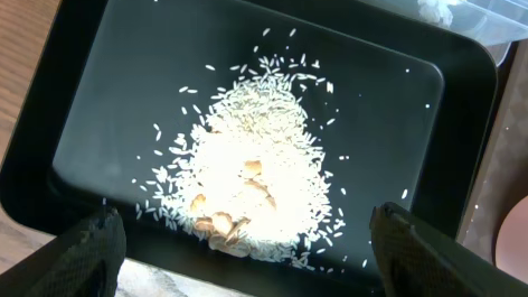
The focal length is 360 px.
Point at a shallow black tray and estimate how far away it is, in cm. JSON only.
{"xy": [168, 10], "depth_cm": 25.4}
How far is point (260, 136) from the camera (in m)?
0.25
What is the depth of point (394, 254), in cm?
8.6
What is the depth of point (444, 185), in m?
0.24
